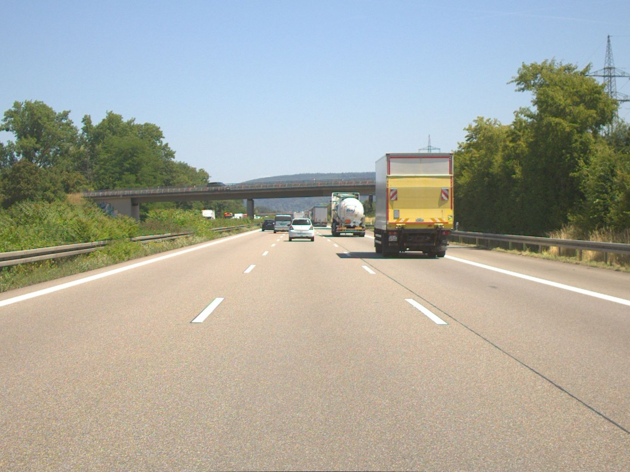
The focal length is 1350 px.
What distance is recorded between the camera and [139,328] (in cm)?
1809

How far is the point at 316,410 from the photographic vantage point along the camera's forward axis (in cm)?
1065

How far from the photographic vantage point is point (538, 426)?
32.8 feet

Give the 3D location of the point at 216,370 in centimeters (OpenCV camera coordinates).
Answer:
(-97, 132, 1330)

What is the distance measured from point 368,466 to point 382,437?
35.9 inches

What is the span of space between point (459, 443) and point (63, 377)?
4836 millimetres

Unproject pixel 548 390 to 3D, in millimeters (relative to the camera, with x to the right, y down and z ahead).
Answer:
(2064, 1360, 11929)

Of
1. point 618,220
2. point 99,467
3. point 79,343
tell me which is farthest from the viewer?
point 618,220

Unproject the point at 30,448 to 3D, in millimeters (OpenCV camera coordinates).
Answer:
(-1849, 1371, 8755)

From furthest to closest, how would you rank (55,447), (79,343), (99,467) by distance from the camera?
1. (79,343)
2. (55,447)
3. (99,467)

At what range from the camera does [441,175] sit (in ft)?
164

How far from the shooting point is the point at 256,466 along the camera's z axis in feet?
27.0

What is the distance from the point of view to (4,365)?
1365 centimetres

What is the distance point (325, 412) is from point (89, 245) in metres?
29.8

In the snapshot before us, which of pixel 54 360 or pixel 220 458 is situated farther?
pixel 54 360

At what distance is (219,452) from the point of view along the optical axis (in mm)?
8752

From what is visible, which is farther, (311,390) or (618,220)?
(618,220)

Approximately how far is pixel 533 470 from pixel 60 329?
10.7 metres

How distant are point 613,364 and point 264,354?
3761 mm

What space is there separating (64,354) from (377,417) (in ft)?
17.9

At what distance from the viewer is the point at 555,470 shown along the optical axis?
26.8 ft

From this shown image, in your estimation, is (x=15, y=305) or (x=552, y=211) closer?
(x=15, y=305)

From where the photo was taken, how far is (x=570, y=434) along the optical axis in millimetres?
9463
